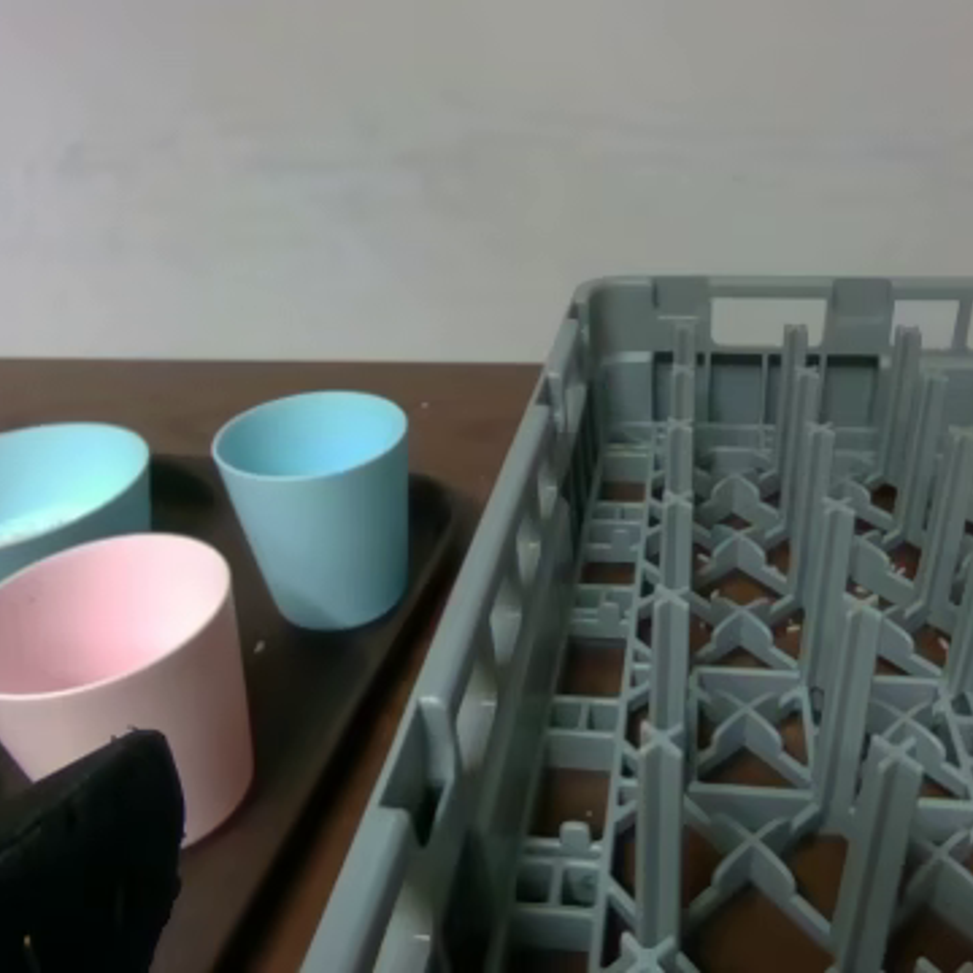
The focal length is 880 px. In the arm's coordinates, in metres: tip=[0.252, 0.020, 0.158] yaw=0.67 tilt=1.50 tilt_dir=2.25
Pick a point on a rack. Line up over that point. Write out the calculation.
Rack: pixel (958, 674)
Where the gripper would land: below the picture
Gap right in the picture ~ 0.121 m
Gap up in the picture ~ 0.176 m
Picture right, in the arm's axes = (cos(yaw), sin(yaw)) = (cos(0.67), sin(0.67)) = (0.784, 0.621)
Picture up, in the arm's axes = (-sin(yaw), cos(yaw)) = (-0.621, 0.784)
Move = gap right * picture right + gap up * picture up = 0.121 * (0.784, 0.621) + 0.176 * (-0.621, 0.784) = (-0.014, 0.213) m
Target = tip + move = (0.252, 0.020) + (-0.014, 0.213) = (0.238, 0.233) m
Distance to move = sqrt((-0.014)**2 + 0.213**2) = 0.213 m
Already lined up (within 0.02 m)? 0.213 >= 0.02, so no
